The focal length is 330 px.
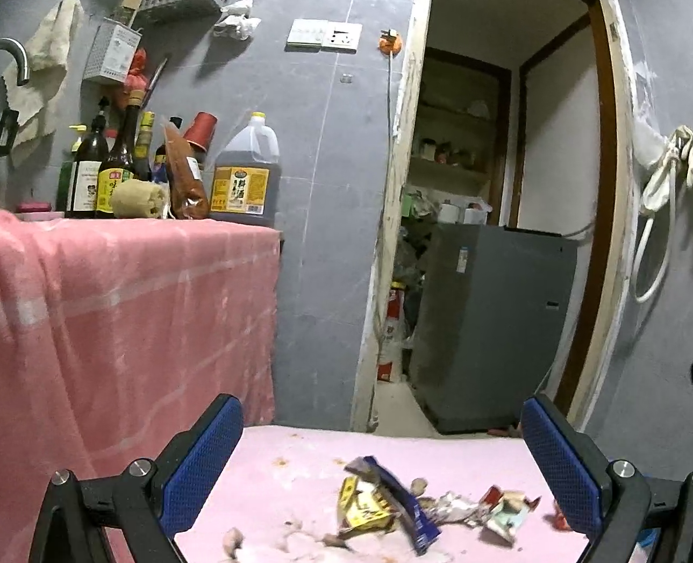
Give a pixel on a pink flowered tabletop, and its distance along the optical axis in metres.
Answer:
(291, 456), 0.329 metres

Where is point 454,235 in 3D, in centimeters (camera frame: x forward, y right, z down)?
(128.2, 43.2, -19.1)

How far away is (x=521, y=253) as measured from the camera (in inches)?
43.11

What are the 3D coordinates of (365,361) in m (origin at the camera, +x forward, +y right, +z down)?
(0.773, 0.045, 0.190)

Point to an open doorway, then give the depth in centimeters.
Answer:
(490, 208), 190.0 centimeters

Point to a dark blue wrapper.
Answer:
(409, 510)

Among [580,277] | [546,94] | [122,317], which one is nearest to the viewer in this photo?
[122,317]

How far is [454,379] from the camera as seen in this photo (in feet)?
3.818

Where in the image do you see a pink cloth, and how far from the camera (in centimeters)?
(108, 294), 15.6 centimeters

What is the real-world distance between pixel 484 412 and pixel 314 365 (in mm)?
842

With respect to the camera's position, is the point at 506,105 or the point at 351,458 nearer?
the point at 351,458

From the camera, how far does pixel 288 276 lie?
2.404 feet

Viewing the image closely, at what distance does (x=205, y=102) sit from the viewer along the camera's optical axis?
671mm

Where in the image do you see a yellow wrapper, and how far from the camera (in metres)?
[363,507], 0.260 metres

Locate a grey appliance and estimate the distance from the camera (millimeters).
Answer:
[490, 321], 1125 millimeters

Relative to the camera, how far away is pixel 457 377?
45.78 inches

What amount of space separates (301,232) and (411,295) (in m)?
1.136

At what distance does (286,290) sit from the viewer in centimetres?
73.7

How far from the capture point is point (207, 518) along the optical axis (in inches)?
8.73

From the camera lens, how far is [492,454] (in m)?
0.368

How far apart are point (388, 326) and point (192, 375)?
1.439 m

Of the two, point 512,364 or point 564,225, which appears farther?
point 564,225

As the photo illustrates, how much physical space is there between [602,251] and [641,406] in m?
0.509
